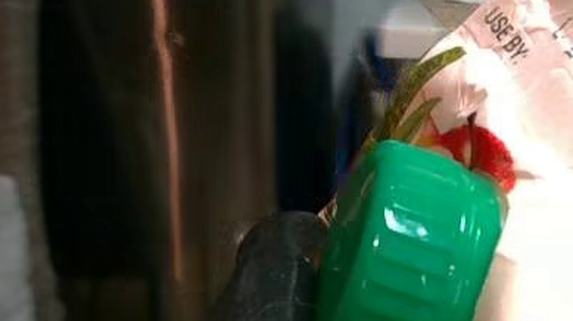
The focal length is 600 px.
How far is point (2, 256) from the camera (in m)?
0.640
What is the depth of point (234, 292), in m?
0.070
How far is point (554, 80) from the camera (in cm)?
7.8
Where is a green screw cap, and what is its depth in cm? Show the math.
Position in the image: (405, 273)
Opposite edges: (324, 248), (477, 299)
Apparent span = sqrt((477 - 324)^2 + (299 - 248)^2) = 161 px
Physical span: about 1.8 cm
Depth = focal length * physical span / apparent span = 600 * 1.8 / 161 = 6.7 cm
